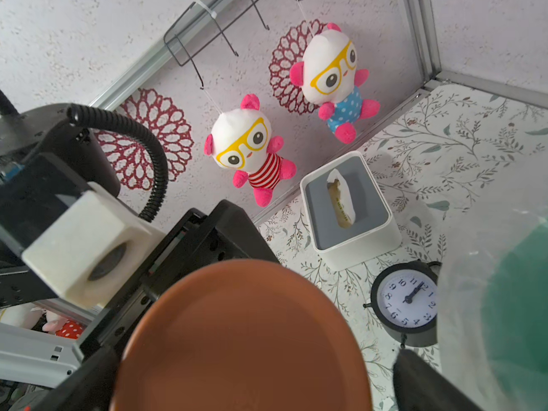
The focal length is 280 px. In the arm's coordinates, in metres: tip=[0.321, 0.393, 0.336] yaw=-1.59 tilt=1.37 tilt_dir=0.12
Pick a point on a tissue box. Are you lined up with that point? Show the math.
Tissue box: pixel (345, 247)
Going straight down, the gripper lands at: (258, 367)
Gap right in the image ≈ -0.009 m (measured in the arm's xy plane; from this camera angle, the point appears right of the landing spot)
Gap up in the image ≈ 0.248 m
Image right, in the arm's axes = (cos(yaw), sin(yaw)) = (cos(-1.59), sin(-1.59)) = (-0.019, -1.000)
Image up, in the arm's axes = (-sin(yaw), cos(yaw)) = (1.000, -0.019)
Move = gap right × image right + gap up × image up = -0.009 × (-0.019, -1.000) + 0.248 × (1.000, -0.019) = (0.248, 0.004) m
New position = tip + move = (0.321, 0.393) + (0.248, 0.004) = (0.569, 0.397) m
Length of the move = √(0.248² + 0.004²) = 0.248 m
Lined up (within 0.02 m)? 0.248 ≥ 0.02, so no
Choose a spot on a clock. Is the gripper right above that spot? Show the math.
Clock: pixel (404, 288)
Going straight down, the gripper lands at: (258, 367)
Gap right in the image ≈ 0.045 m
Gap up in the image ≈ 0.176 m
Image right, in the arm's axes = (cos(yaw), sin(yaw)) = (cos(-1.59), sin(-1.59)) = (-0.019, -1.000)
Image up, in the arm's axes = (-sin(yaw), cos(yaw)) = (1.000, -0.019)
Move = gap right × image right + gap up × image up = 0.045 × (-0.019, -1.000) + 0.176 × (1.000, -0.019) = (0.175, -0.048) m
New position = tip + move = (0.321, 0.393) + (0.175, -0.048) = (0.496, 0.345) m
Length of the move = √(0.175² + (-0.048)²) = 0.181 m
Lined up (within 0.02 m)? 0.181 ≥ 0.02, so no
